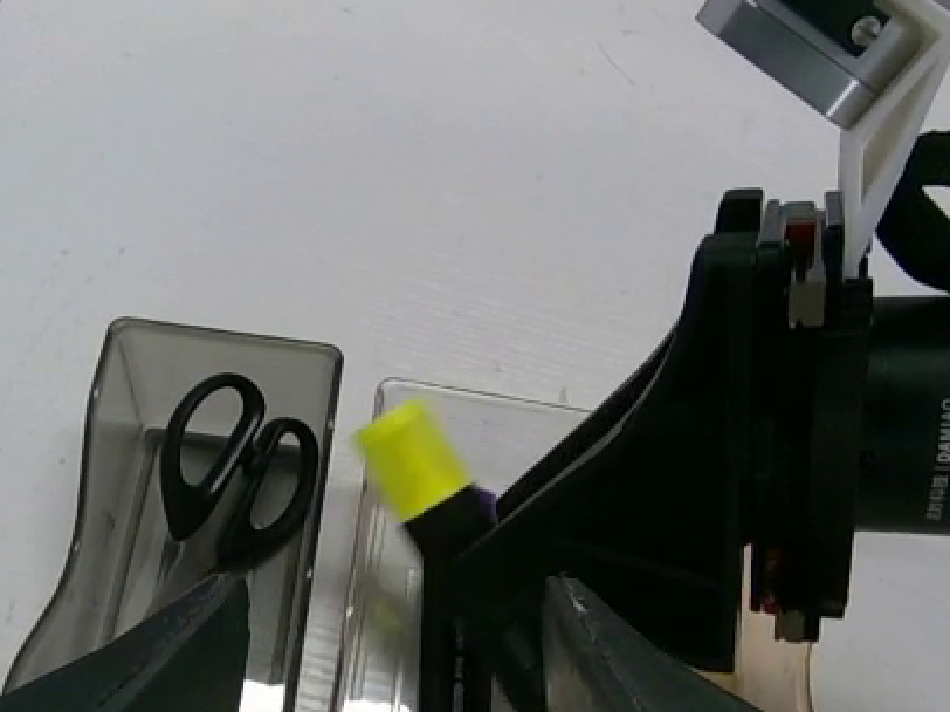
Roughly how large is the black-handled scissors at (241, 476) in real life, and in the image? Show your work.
Real size ≈ 7.1 cm
Edge pixels: (222, 373), (257, 564)
Size in pixels = √((257 - 222)² + (564 - 373)²) = 194 px
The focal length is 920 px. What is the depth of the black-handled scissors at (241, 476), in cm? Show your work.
Depth = focal length · real size / size in pixels = 920 · 7.1 / 194 = 33.7 cm
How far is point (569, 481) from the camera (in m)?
0.217
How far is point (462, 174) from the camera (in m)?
0.459
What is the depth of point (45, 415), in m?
0.364
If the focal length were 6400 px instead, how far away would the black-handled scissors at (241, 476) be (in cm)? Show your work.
Depth = focal length · real size / size in pixels = 6400 · 7.1 / 194 = 234.2 cm
